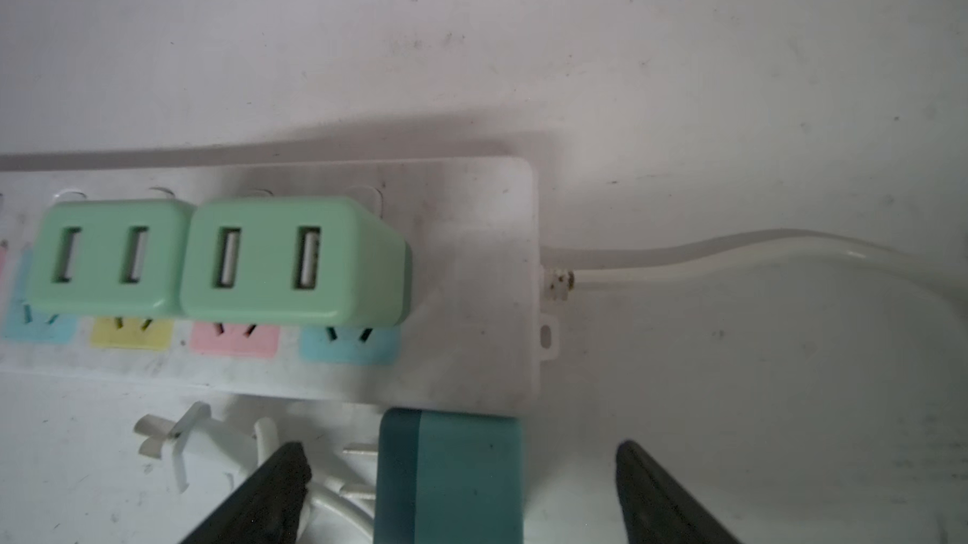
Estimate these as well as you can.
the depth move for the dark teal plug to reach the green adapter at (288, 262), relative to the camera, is closer
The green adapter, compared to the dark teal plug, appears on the left side in the image.
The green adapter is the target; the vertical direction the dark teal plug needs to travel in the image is up.
